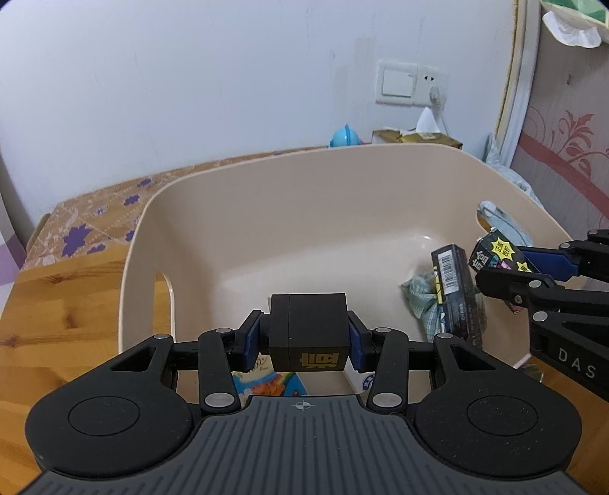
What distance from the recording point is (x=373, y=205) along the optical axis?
27.8 centimetres

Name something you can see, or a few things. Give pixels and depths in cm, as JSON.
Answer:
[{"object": "beige plastic tub", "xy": [266, 198], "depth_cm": 23.7}]

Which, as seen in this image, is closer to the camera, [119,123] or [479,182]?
[479,182]

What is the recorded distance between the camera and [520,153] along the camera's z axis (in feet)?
1.825

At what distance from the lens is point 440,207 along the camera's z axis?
28.6 cm

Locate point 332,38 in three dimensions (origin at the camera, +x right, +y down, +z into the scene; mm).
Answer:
(48, -359, 384)

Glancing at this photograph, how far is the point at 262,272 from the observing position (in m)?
0.281

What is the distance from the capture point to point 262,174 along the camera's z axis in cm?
22.2

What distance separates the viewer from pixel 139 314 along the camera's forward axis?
0.418 ft

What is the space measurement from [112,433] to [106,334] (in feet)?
0.813

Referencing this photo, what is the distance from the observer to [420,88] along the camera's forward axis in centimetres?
47.3

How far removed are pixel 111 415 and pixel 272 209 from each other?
0.214m

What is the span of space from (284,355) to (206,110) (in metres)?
0.440

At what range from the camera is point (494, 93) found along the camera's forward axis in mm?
510

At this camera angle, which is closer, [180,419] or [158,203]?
[180,419]

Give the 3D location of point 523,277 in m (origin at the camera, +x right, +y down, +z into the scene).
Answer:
(0.115, 0.014, 0.116)

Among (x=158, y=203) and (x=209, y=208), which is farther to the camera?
(x=209, y=208)

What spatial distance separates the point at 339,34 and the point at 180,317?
483 mm
